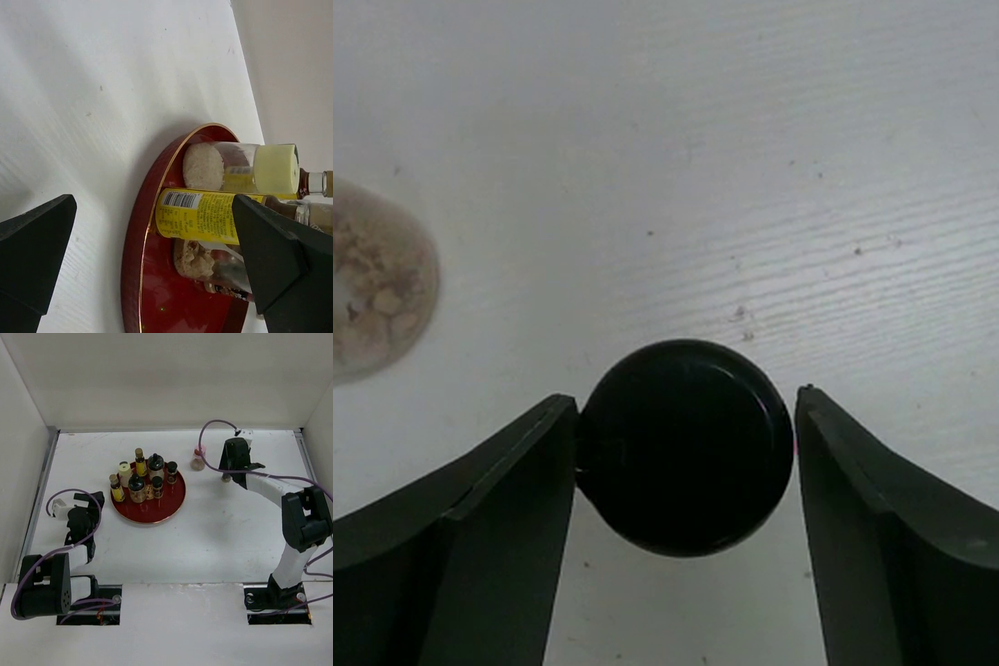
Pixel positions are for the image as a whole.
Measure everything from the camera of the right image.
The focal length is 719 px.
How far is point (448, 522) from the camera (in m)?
0.082
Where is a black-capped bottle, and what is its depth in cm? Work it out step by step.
Pixel: (685, 456)
Opposite edges: (597, 385), (773, 511)
Size in pixels = √((773 − 597)² + (511 − 385)²) = 216 px
Physical size ≈ 4.0 cm
Distance from the camera = focal length × physical size / size in pixels = 719 × 4.0 / 216 = 13.3 cm
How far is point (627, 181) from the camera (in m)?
0.248
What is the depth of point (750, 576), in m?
0.232
